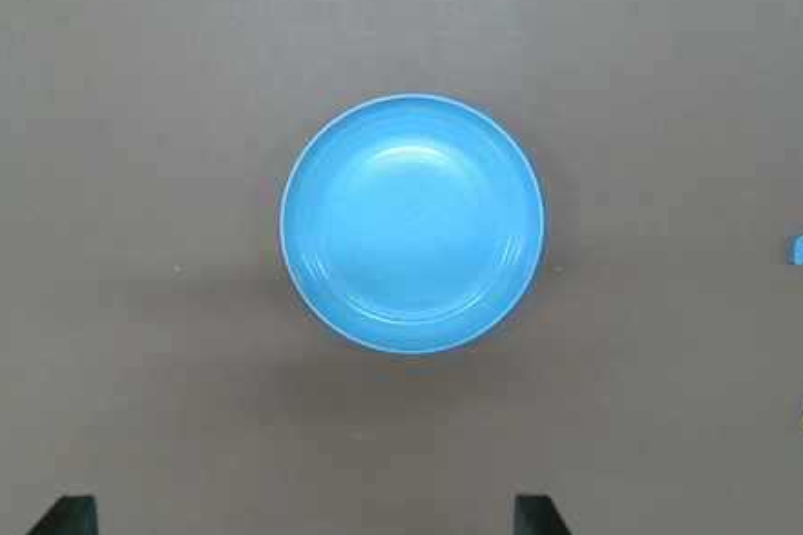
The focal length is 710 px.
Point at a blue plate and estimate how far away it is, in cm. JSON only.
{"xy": [413, 212], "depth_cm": 54.7}
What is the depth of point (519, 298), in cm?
53.3
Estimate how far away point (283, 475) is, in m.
0.593
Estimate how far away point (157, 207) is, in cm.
56.0
